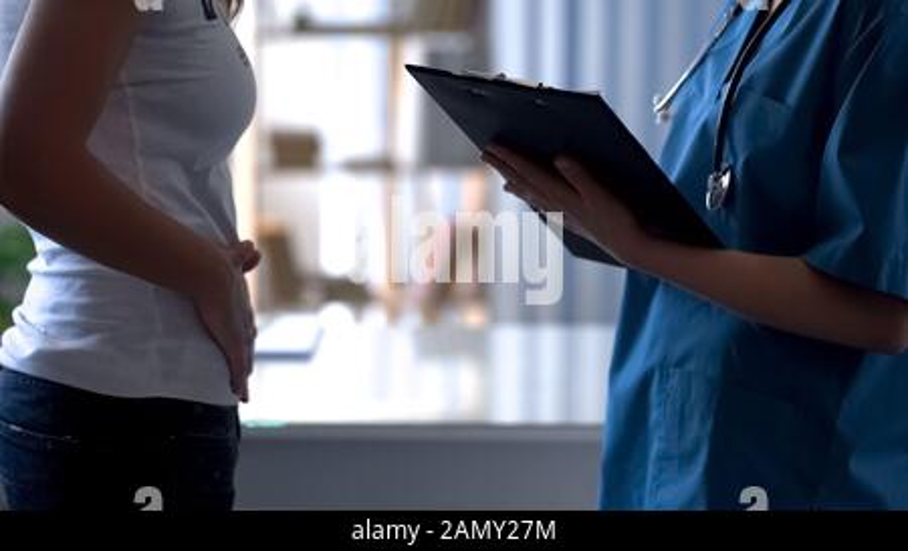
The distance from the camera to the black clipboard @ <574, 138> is 1.817 metres.
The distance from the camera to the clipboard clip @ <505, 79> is 1.770 metres.
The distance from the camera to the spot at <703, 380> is 2.002 metres.
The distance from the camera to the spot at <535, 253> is 2.285 metres.
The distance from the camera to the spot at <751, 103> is 1.912 metres.
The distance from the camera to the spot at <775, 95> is 1.894 metres.
